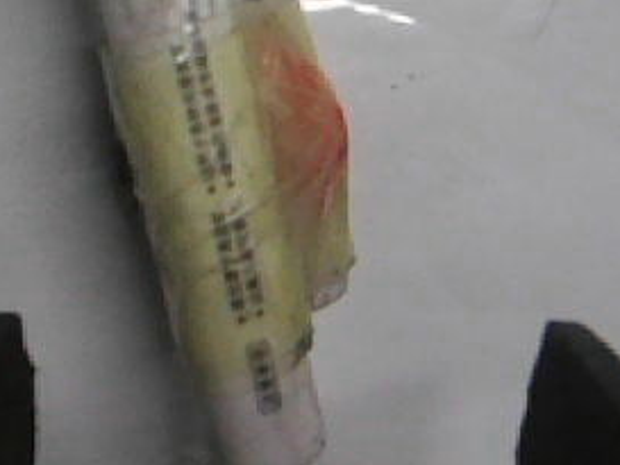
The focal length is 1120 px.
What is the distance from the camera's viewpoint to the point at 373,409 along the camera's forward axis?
6.89 inches

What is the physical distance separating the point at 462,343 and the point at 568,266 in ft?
0.065

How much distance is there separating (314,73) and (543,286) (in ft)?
0.169

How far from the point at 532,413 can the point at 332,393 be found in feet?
0.217

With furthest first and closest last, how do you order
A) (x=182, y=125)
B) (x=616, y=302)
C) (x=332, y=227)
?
1. (x=616, y=302)
2. (x=332, y=227)
3. (x=182, y=125)

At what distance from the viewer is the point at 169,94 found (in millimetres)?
130

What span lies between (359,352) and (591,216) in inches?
1.59

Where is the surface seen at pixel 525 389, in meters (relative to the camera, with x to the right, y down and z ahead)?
(0.021, 0.015, 0.112)

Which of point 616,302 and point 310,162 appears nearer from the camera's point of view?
point 310,162

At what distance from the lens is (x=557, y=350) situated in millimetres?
108

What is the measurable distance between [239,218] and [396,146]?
0.036 metres

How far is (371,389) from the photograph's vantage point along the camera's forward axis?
0.174 metres

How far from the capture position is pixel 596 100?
166mm

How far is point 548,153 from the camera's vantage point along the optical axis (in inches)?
6.58

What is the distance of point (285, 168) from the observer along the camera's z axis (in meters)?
0.143

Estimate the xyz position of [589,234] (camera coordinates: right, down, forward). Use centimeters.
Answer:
(4.2, 0.0, 17.2)

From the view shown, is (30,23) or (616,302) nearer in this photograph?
(30,23)

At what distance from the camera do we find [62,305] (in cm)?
16.3

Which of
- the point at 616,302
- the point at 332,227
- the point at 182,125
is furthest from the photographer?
the point at 616,302

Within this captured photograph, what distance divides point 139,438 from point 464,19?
3.07 inches

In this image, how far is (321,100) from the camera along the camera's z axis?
5.86 inches

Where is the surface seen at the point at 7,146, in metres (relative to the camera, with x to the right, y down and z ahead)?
(-0.042, -0.012, 0.155)

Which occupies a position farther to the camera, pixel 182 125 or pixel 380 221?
pixel 380 221
